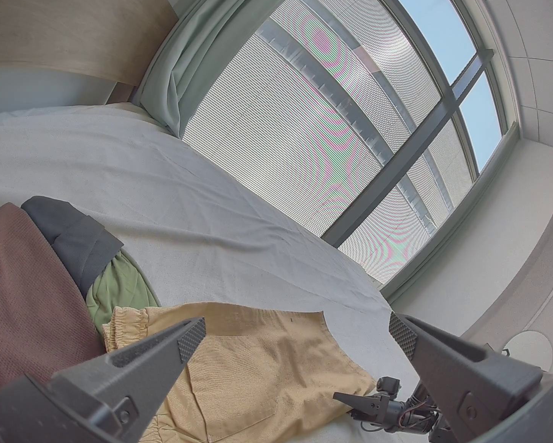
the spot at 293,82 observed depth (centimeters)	98.7
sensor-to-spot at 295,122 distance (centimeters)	110.8
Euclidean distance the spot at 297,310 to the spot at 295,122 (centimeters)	104.3
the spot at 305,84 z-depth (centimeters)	100.6
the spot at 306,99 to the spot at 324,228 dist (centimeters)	96.2
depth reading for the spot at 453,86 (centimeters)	108.8
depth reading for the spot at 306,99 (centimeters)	105.4
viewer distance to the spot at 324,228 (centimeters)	155.8
